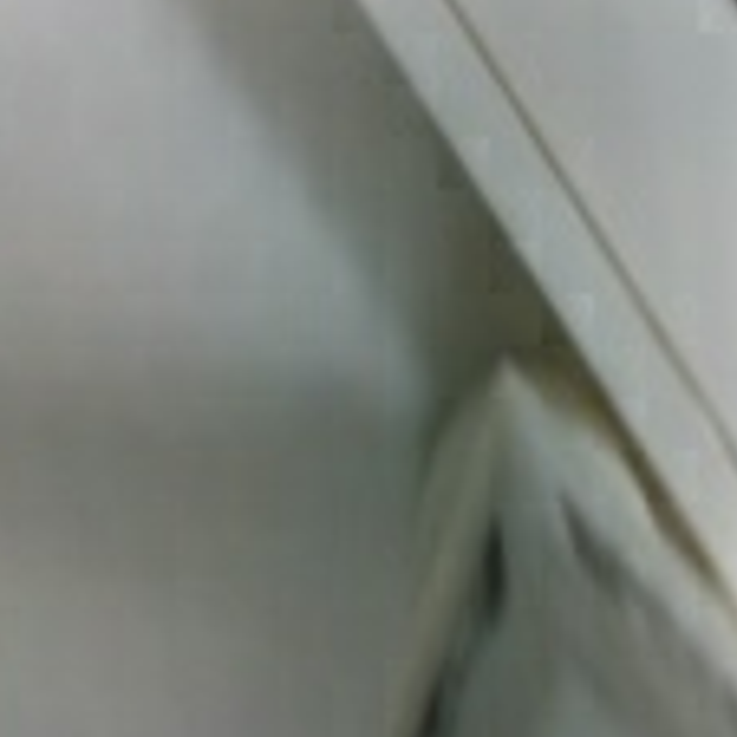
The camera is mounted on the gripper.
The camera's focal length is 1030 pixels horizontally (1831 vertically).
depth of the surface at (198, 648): 15.4 centimetres
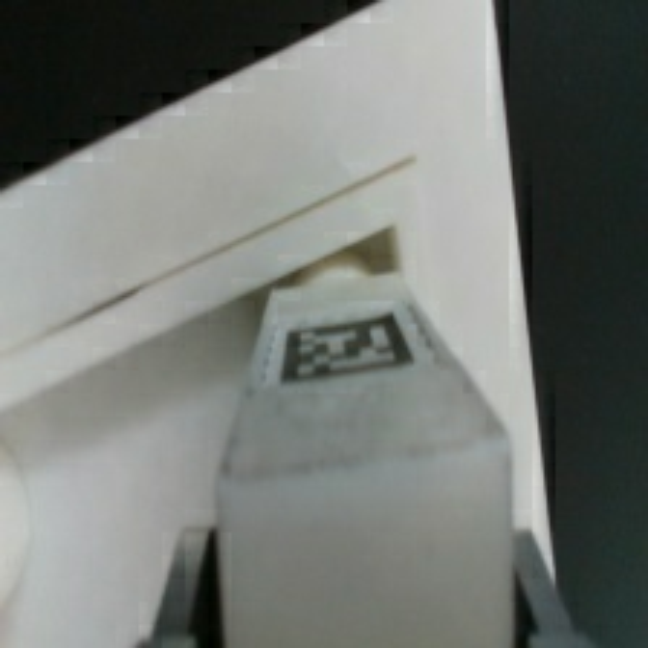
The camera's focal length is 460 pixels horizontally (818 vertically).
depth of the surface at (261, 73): 10.4 centimetres
